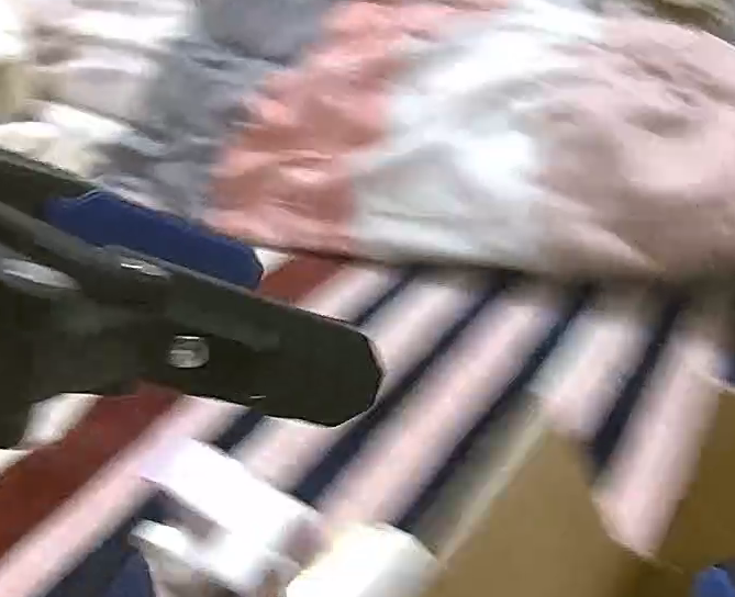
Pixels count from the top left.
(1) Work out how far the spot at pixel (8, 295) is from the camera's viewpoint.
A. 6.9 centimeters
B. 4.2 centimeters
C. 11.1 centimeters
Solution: A.
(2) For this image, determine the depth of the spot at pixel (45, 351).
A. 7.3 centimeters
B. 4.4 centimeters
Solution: A.
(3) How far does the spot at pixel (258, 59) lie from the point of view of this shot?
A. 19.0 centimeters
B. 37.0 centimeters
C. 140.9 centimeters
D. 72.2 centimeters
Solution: D.
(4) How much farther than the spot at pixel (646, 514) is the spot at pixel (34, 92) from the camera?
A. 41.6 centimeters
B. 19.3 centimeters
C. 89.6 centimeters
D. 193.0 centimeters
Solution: A.
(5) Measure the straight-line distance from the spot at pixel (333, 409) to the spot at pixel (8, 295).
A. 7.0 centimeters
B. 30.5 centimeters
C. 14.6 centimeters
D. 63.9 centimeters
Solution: A.
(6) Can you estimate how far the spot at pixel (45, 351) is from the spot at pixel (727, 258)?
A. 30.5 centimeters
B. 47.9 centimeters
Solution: B.
